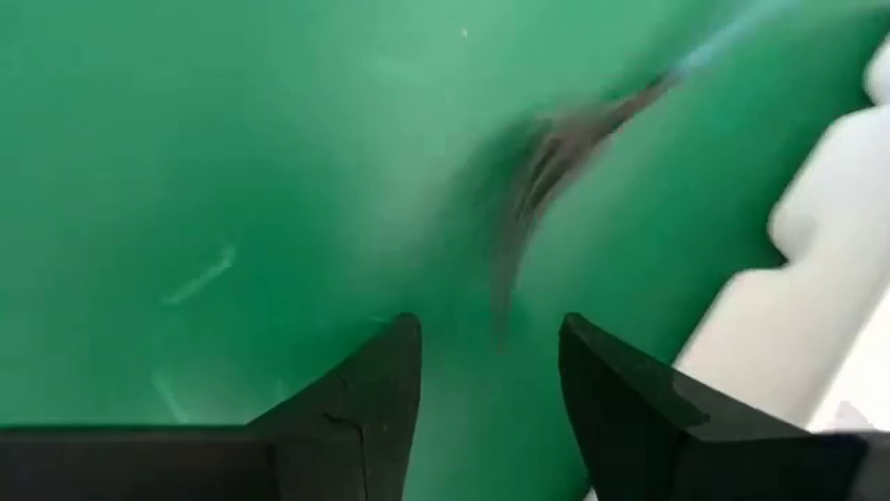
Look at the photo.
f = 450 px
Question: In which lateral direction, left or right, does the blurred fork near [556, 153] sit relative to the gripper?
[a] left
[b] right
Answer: b

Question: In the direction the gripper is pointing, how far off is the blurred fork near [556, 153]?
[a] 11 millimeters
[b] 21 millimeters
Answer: b

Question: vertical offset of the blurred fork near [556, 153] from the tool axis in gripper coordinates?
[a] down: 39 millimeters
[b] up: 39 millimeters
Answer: b

